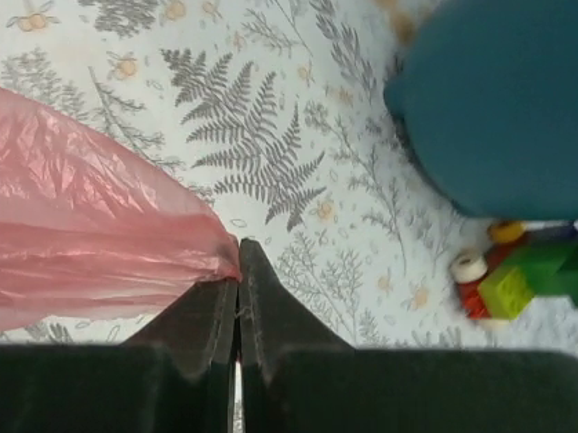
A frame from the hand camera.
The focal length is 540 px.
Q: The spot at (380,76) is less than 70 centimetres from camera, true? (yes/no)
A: Yes.
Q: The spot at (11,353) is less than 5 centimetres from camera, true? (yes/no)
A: Yes.
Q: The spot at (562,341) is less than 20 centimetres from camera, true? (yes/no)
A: No.
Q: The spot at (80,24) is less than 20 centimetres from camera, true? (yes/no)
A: No.
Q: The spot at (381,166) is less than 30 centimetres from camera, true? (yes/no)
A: No.
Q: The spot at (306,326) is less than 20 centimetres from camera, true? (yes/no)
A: Yes.
